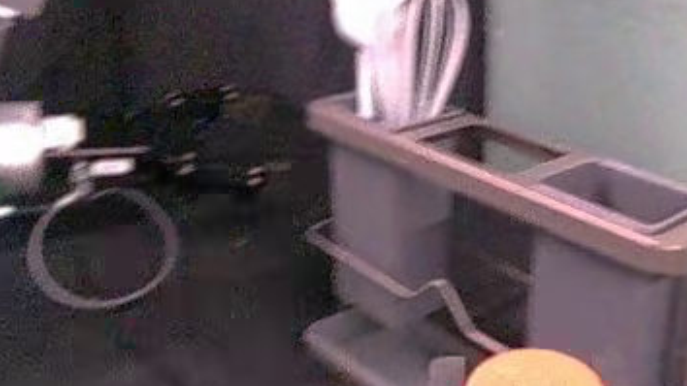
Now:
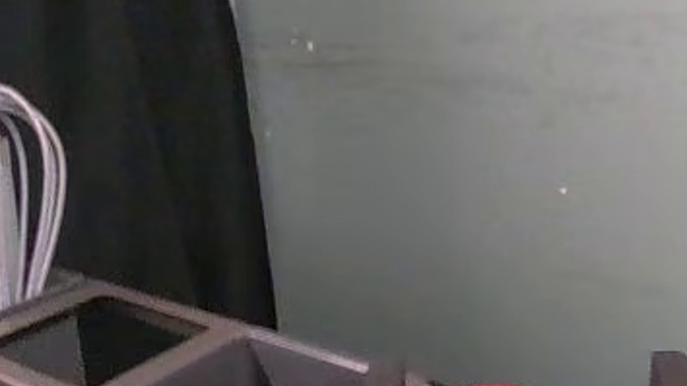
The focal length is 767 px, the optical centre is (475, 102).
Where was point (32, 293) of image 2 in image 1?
[432, 114]
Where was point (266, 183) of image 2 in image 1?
[491, 78]
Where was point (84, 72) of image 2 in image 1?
out of view
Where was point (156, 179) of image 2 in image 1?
hidden
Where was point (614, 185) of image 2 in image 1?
out of view
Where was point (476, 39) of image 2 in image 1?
out of view
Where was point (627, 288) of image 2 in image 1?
out of view
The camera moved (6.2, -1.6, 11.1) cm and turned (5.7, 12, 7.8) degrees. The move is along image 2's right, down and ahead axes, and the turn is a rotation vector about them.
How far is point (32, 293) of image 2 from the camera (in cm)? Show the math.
Match in image 1: (432, 114)
Lens distortion: small
Corrected for the turn = (432, 114) rotated by (-5.7, -12, -7.8) degrees = (273, 210)
Parallax in x = 273 - 32 = 241 px
Pixels from centre = 273 - 475 = -202 px
Depth = (focal length × move right - pixels from centre × move ahead) / parallax = (767 × 6.2 - (-202) × 11.1) / 241 = (4755.4 - (-2242.2)) / 241 = 6997.6 / 241 = 29.0 cm
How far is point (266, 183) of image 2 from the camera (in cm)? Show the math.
Match in image 1: (491, 78)
Lens distortion: small
Corrected for the turn = (491, 78) rotated by (-5.7, -12, -7.8) degrees = (331, 164)
Parallax in x = 331 - 266 = 65 px
Pixels from centre = 331 - 475 = -144 px
Depth = (focal length × move right - pixels from centre × move ahead) / parallax = (767 × 6.2 - (-144) × 11.1) / 65 = (4755.4 - (-1598.4)) / 65 = 6353.8 / 65 = 97.8 cm
